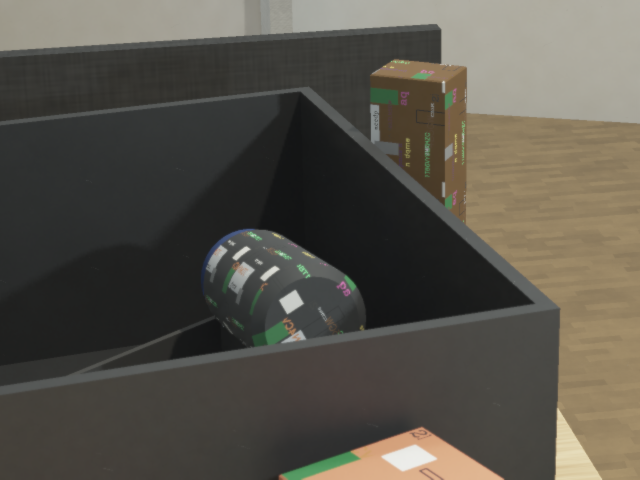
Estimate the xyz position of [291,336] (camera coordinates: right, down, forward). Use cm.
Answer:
(-1.5, 5.2, 92.1)

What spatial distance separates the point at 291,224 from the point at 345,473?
17.43 inches

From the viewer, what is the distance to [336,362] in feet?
2.56

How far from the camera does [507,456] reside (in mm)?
828

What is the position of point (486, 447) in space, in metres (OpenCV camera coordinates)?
(0.079, 0.099, 0.822)

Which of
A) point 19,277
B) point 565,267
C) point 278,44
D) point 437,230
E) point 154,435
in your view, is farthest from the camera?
point 565,267

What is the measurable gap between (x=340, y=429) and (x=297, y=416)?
2.3 centimetres

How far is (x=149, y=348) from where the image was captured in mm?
1031

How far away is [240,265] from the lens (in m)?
0.97

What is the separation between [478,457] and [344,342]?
0.318 ft

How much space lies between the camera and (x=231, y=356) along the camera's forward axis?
0.77 metres

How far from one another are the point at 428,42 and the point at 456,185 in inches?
13.60

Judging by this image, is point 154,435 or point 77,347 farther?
point 77,347

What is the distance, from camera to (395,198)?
0.99 metres

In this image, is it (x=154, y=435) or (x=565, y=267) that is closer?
(x=154, y=435)

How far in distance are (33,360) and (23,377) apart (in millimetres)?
26

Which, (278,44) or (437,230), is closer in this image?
(437,230)

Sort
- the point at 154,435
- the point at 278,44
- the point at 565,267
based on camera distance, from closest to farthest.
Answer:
1. the point at 154,435
2. the point at 278,44
3. the point at 565,267

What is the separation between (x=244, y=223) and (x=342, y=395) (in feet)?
1.31

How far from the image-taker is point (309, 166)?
115.8 centimetres

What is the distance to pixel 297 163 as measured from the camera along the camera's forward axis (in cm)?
117.2

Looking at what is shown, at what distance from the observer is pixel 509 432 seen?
0.82 meters

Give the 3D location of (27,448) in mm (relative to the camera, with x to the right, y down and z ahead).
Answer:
(-127, 91, 750)
